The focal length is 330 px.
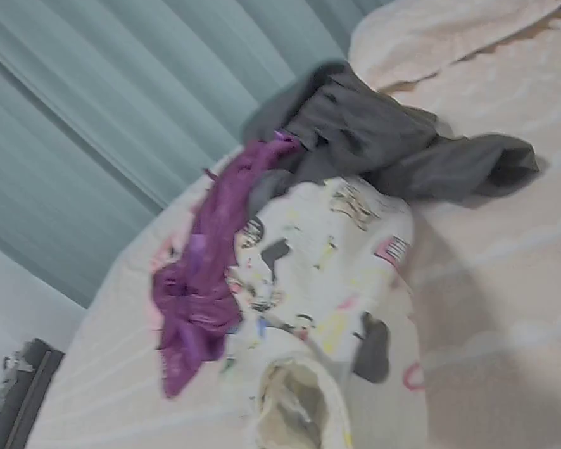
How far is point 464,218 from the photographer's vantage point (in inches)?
10.22

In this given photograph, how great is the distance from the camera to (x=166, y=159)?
176.1 centimetres

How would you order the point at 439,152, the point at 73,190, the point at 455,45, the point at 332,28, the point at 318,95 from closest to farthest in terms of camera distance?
the point at 439,152 → the point at 318,95 → the point at 455,45 → the point at 332,28 → the point at 73,190

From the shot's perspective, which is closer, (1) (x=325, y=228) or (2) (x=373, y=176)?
(1) (x=325, y=228)

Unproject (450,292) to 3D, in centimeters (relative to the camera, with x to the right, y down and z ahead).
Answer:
(12.2, 4.5, 21.4)

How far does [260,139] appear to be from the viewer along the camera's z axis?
0.48 meters

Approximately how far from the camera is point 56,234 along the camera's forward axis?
7.199 ft

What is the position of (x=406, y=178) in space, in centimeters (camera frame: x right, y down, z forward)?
(11.1, -4.4, 28.7)

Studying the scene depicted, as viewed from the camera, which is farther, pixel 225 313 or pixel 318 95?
pixel 318 95

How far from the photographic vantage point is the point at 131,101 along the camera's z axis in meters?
1.60

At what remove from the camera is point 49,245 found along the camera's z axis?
7.489ft

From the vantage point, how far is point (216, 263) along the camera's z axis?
1.190ft

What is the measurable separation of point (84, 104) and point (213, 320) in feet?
5.74

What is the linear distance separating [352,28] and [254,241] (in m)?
1.39

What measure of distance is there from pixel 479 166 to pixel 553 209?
6.8 centimetres

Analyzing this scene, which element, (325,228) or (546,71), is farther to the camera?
(546,71)

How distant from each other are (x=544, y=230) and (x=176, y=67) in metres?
1.60

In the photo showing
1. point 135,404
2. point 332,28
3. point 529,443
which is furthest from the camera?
point 332,28

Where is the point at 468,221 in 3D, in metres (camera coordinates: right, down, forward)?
(0.157, -0.010, 0.254)

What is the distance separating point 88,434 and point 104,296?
88.8 cm

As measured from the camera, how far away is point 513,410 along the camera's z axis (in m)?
0.13

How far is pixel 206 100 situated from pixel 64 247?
5.202ft

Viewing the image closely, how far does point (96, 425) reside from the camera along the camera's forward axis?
0.51 m
